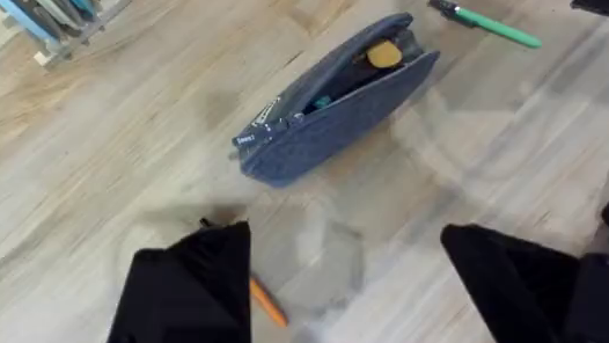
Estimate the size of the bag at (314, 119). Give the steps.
Physical size ~ 24.2 cm
Edges: (246, 174), (414, 40)
Size in pixels = sqrt((414 - 246)**2 + (174 - 40)**2) = 215 px
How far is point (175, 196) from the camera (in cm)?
46.4
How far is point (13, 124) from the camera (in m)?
0.460
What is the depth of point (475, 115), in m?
0.501
